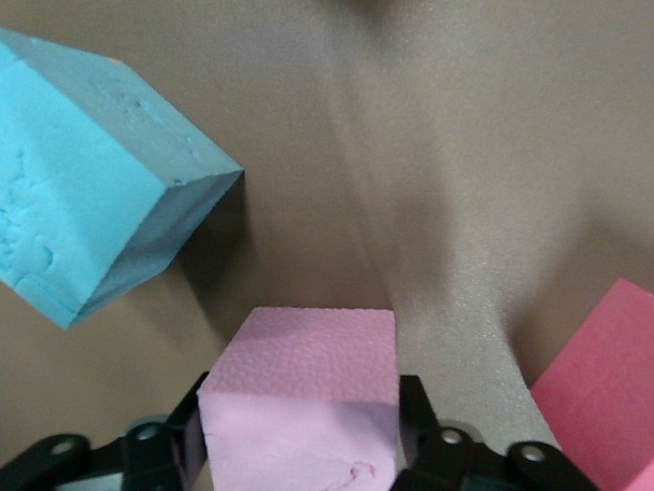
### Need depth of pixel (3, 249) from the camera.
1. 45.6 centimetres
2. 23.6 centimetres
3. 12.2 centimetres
3.

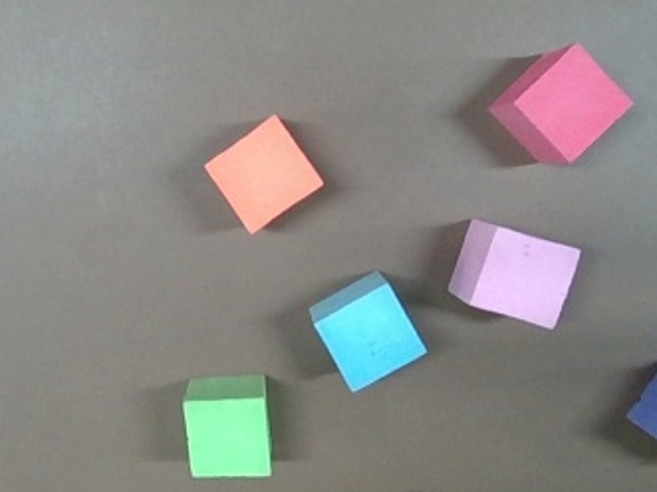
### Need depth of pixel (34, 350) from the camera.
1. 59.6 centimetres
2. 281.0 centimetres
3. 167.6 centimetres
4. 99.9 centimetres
1.

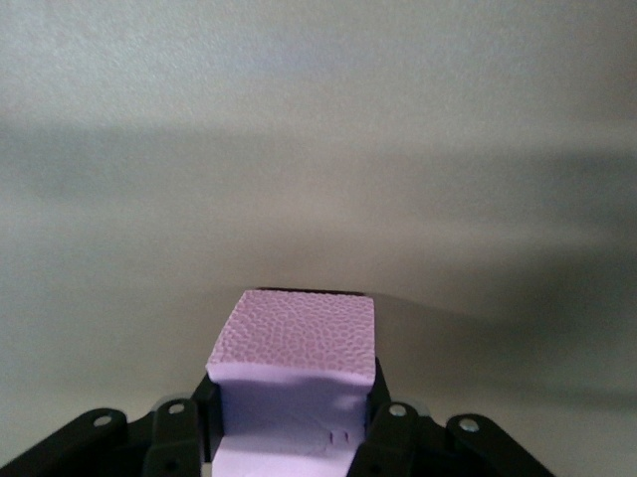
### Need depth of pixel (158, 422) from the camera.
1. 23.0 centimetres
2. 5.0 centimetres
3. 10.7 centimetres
3.

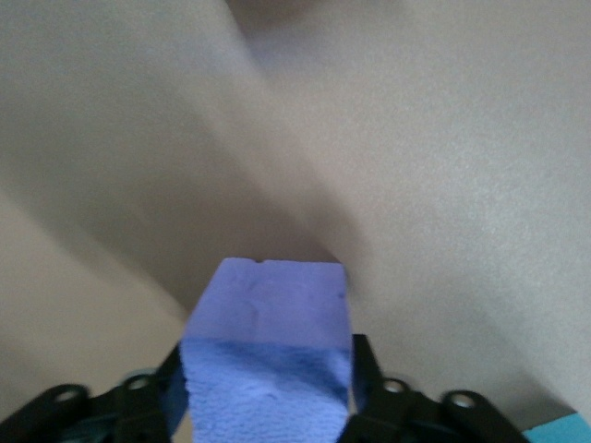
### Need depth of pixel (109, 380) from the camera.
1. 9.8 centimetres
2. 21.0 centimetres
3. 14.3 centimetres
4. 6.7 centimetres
2.

